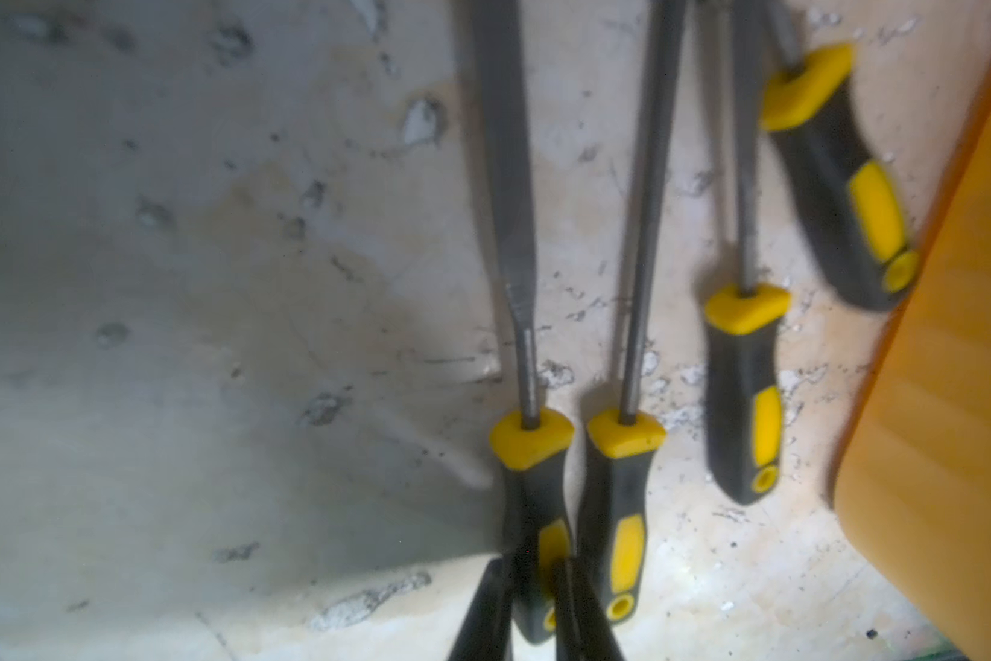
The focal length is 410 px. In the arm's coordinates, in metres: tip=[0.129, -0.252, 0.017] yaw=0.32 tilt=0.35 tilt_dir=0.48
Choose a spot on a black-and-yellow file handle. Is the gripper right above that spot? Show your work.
Black-and-yellow file handle: pixel (842, 188)
Spot straight below the gripper: (532, 545)
Offset right in the image ≈ 0.065 m
Offset up in the image ≈ 0.079 m
Image right, in the arm's axes = (cos(yaw), sin(yaw)) = (cos(0.32), sin(0.32)) = (0.949, 0.315)
Image up, in the arm's axes = (-sin(yaw), cos(yaw)) = (-0.315, 0.949)
Move = offset right × image right + offset up × image up = 0.065 × (0.949, 0.315) + 0.079 × (-0.315, 0.949) = (0.037, 0.095) m
New position = tip + move = (0.129, -0.252) + (0.037, 0.095) = (0.166, -0.157) m
Length of the move = √(0.037² + 0.095²) = 0.102 m
Lined up (within 0.02 m)? 0.102 ≥ 0.02, so no
